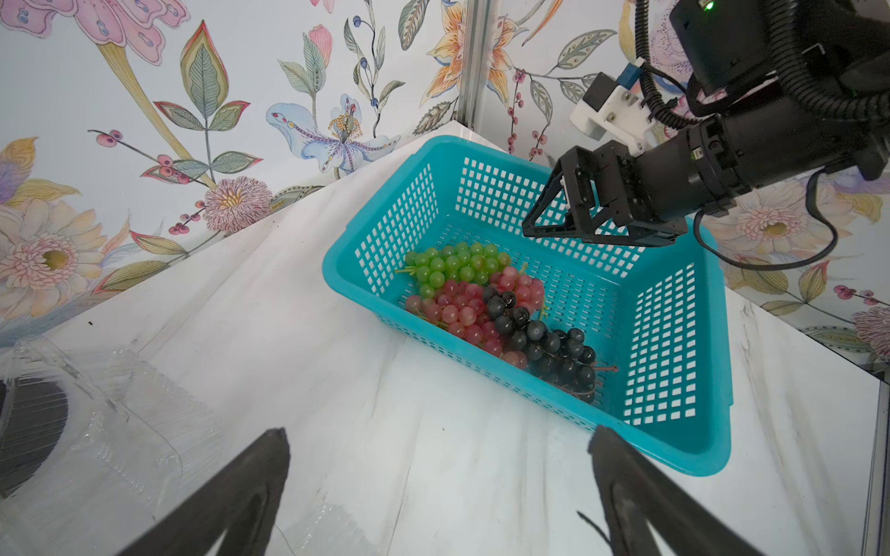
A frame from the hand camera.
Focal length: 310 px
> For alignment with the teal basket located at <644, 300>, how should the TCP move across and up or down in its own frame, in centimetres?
right 24.6, down 11.2
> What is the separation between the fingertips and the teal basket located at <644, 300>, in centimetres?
37.5
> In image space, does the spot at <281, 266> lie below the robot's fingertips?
no
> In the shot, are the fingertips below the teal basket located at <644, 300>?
yes
